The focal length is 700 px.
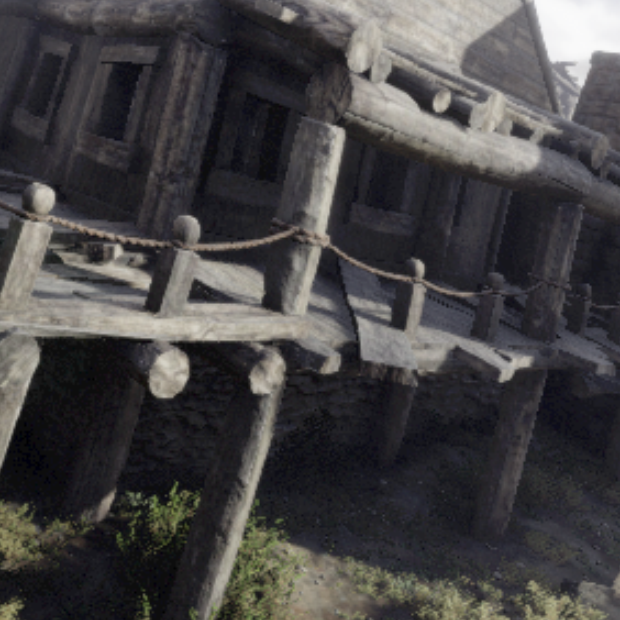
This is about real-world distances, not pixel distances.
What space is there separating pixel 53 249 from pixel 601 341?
8200 mm

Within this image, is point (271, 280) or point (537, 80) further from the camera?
point (537, 80)

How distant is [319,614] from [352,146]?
5406 millimetres

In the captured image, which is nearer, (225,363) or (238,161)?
(225,363)

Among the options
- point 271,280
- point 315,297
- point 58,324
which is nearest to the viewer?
point 58,324

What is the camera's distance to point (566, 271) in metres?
9.16

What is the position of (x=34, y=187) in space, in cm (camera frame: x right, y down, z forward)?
(-172, -76, 417)

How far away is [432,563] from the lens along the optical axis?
348 inches

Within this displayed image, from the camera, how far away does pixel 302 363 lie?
19.1 ft

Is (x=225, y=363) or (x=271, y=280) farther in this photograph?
(x=271, y=280)

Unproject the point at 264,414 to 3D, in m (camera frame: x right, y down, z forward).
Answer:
(-0.40, 0.81, 6.00)

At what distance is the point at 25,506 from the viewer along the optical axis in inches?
284

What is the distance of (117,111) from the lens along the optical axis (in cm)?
831

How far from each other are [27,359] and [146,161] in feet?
12.7

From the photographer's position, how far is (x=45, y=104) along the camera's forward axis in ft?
32.7

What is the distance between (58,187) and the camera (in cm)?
852

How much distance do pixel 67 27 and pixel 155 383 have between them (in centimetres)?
693

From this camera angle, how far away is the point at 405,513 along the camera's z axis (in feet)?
32.2

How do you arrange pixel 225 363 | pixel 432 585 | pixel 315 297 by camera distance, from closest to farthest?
pixel 225 363 < pixel 315 297 < pixel 432 585

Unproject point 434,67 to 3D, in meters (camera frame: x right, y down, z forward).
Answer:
(1.40, -2.78, 7.78)

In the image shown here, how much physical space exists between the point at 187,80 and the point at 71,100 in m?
2.85

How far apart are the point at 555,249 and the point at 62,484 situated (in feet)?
21.2

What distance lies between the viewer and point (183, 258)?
496 cm
